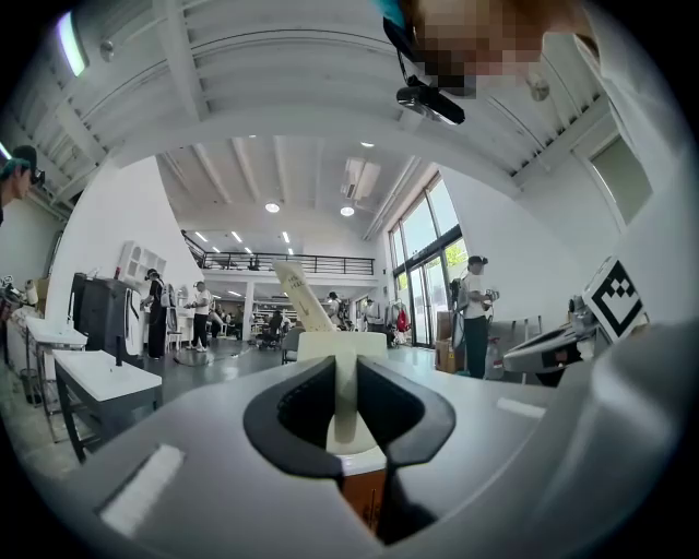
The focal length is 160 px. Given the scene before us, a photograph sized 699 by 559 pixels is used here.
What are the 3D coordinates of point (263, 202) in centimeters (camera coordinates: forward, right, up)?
(706.4, -390.4, 358.8)

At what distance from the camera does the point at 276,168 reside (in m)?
5.477

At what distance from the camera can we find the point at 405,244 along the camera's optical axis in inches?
220.00

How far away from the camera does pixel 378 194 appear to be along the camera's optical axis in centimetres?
635.2

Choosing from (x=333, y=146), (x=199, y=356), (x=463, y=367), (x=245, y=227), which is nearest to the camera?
(x=463, y=367)

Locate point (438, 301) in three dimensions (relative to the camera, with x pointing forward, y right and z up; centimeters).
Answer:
(387.0, 238.7, -63.6)

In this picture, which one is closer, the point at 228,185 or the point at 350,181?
the point at 350,181

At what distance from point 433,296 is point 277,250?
755.9cm

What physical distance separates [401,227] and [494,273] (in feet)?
13.368

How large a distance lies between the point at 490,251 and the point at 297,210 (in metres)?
7.528

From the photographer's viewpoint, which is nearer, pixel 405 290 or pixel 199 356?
pixel 199 356

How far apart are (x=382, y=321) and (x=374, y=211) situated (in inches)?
175.89

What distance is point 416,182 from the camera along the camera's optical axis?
427.2 cm

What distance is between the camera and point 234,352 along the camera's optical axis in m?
3.488

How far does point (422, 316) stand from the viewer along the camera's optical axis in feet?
14.728

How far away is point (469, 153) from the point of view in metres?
1.329

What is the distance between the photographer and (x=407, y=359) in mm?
3249
